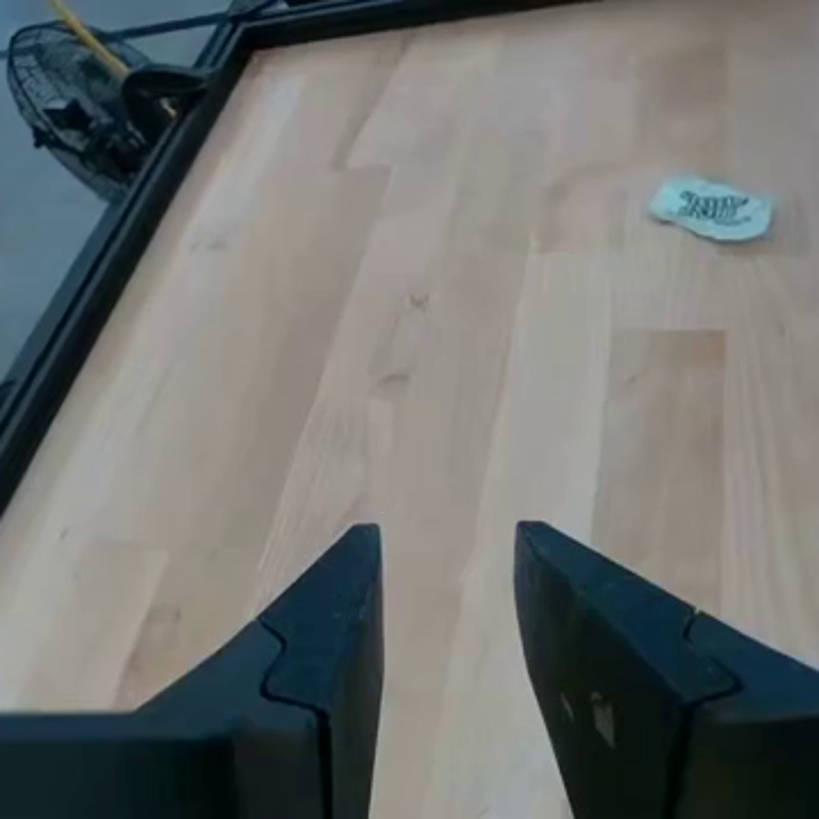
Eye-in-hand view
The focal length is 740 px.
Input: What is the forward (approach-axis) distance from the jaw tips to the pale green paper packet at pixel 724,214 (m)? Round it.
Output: Still 0.27 meters.
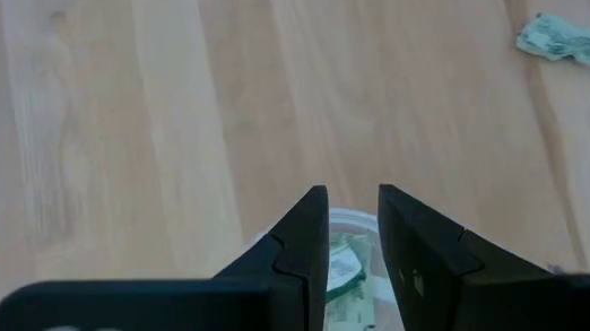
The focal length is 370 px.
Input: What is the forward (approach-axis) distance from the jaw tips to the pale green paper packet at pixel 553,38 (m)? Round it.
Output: Still 0.12 meters.
